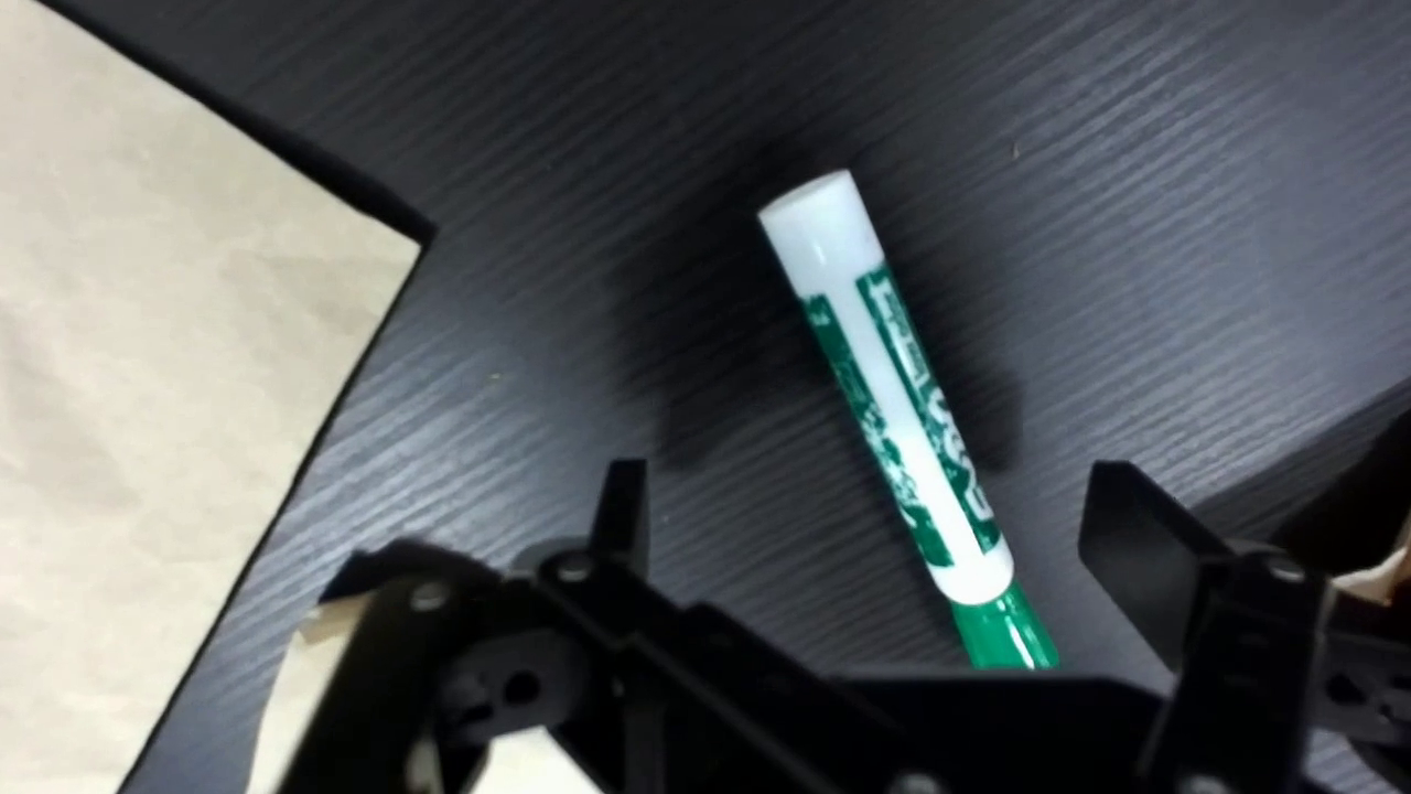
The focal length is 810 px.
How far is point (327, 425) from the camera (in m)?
0.17
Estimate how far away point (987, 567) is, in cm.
16.6
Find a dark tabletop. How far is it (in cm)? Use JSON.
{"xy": [529, 419], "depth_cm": 17.2}
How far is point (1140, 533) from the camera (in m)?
0.14
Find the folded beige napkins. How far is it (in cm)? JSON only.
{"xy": [167, 387], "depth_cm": 16.6}
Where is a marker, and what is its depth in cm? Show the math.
Pixel: (903, 412)
Edges: (872, 450), (952, 416)
Span in the image = √((952 − 872)² + (450 − 416)²) = 87 px
Physical span ≈ 1.7 cm
Depth = focal length × physical span / span in the image = 810 × 1.7 / 87 = 15.8 cm
